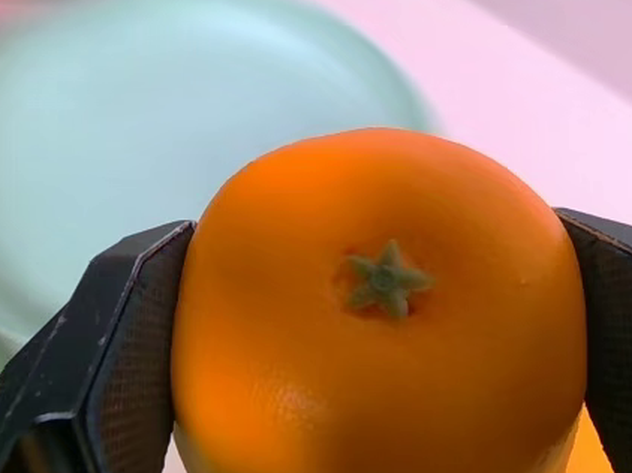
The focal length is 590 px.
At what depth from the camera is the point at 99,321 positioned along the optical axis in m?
0.067

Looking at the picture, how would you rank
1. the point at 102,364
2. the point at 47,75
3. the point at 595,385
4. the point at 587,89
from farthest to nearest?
the point at 587,89 → the point at 47,75 → the point at 595,385 → the point at 102,364

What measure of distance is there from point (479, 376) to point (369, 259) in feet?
0.066

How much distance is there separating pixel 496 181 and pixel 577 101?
0.901 ft

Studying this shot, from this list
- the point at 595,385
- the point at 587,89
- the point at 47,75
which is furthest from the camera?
the point at 587,89

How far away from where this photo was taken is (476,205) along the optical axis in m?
0.083

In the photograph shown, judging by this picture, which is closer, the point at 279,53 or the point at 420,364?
the point at 420,364

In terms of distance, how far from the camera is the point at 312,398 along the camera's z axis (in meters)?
0.073

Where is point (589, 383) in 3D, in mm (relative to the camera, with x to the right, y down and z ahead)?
(39, 21, 87)

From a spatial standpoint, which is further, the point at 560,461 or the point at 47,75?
the point at 47,75

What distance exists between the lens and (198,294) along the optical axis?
0.274ft

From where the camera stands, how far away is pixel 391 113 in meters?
0.277

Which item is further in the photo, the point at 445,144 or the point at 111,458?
the point at 445,144

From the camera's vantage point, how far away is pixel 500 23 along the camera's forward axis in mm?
353

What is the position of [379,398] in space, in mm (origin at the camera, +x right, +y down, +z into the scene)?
(8, 19, 73)

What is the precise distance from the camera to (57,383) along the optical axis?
0.202 ft

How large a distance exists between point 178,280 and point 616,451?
0.064 metres

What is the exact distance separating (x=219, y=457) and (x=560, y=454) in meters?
0.045

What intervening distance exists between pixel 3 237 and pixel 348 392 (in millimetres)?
178

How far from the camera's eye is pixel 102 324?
6.7 cm

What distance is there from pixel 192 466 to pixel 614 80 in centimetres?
35.2

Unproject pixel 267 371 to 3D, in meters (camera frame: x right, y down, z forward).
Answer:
(-0.006, 0.017, 0.075)

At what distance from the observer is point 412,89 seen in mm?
290
